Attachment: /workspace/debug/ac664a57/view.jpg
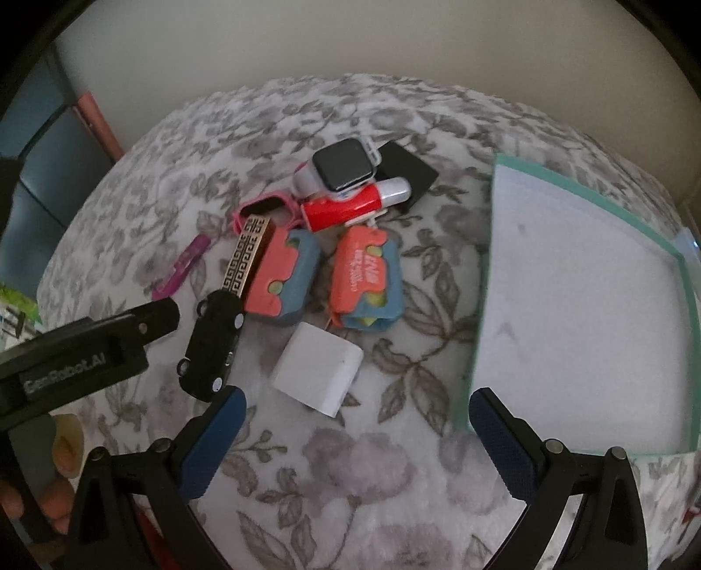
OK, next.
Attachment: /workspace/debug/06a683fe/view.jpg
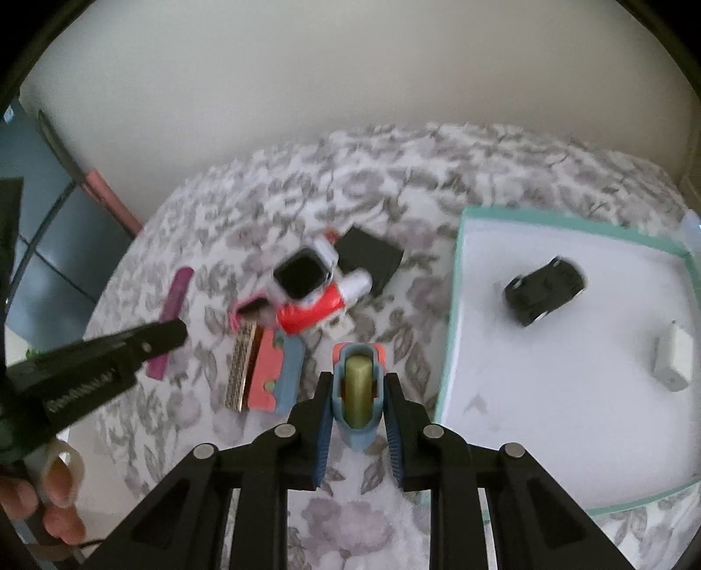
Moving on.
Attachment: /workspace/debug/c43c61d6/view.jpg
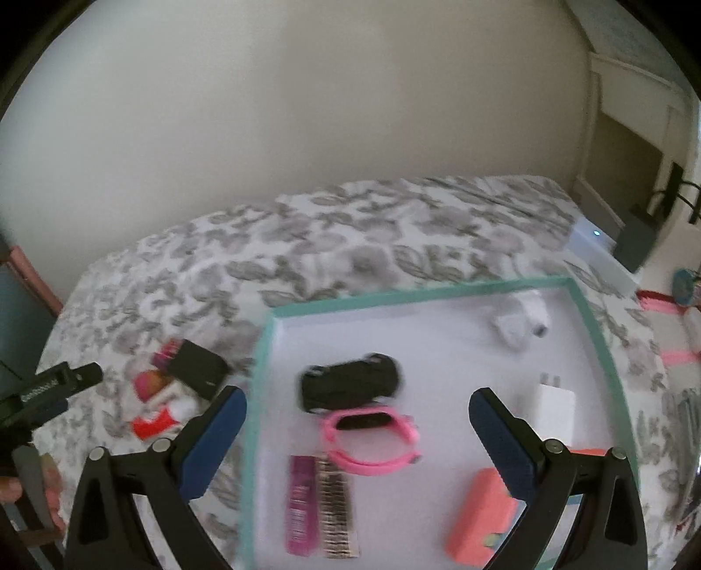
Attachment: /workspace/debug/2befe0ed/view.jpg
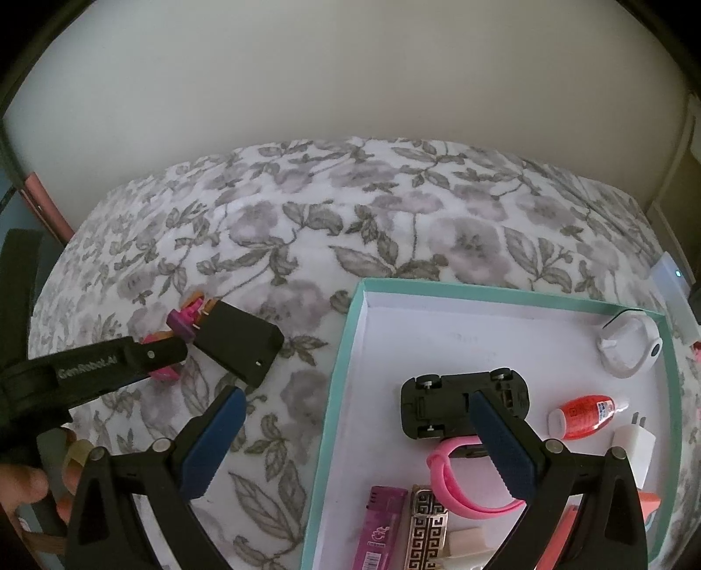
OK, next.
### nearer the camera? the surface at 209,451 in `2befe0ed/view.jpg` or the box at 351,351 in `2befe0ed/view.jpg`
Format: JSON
{"answer": "surface at 209,451 in `2befe0ed/view.jpg`"}

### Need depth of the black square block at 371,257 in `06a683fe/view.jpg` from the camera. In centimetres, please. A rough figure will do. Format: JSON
{"answer_cm": 21}

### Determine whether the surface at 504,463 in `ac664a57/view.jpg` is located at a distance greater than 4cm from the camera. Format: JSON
{"answer": true}

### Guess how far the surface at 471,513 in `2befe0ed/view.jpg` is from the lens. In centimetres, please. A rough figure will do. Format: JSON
{"answer_cm": 9}

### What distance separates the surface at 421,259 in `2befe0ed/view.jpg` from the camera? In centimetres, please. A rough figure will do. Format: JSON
{"answer_cm": 21}

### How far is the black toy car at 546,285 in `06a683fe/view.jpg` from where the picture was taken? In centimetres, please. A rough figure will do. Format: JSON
{"answer_cm": 16}

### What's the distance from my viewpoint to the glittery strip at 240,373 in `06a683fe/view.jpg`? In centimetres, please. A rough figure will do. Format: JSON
{"answer_cm": 21}

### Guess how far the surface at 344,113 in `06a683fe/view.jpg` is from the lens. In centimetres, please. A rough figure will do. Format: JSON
{"answer_cm": 43}

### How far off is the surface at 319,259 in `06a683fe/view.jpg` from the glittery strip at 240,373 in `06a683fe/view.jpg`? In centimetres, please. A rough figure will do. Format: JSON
{"answer_cm": 12}

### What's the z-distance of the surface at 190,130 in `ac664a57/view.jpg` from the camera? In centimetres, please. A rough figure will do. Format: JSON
{"answer_cm": 37}

